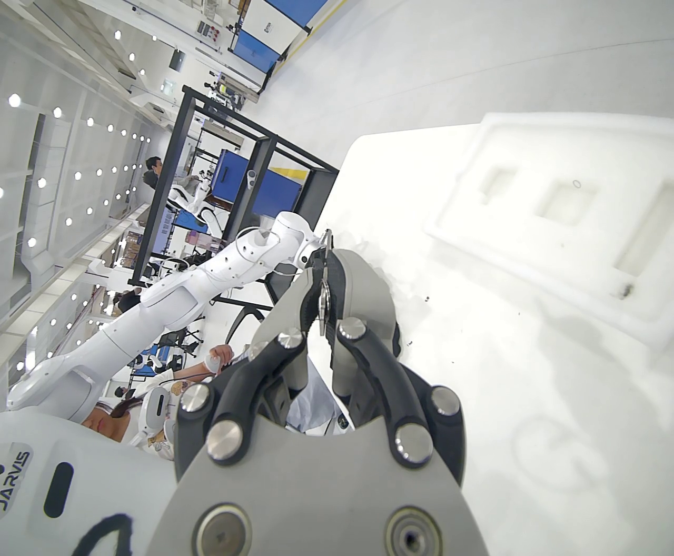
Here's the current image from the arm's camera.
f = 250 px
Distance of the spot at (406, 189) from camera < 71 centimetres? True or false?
true
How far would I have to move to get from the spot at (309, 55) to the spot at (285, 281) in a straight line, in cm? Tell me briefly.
Roughly 383.1 centimetres in a straight line.
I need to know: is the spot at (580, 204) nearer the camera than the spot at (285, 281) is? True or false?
true
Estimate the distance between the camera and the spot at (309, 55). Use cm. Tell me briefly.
Maybe 351.9 centimetres.
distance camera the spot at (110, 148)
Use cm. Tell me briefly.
Around 507.0 centimetres.
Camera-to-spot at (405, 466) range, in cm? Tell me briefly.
Close to 5.4 centimetres.
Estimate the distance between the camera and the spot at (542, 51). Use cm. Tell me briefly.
The spot at (542, 51) sits about 92.8 centimetres away.
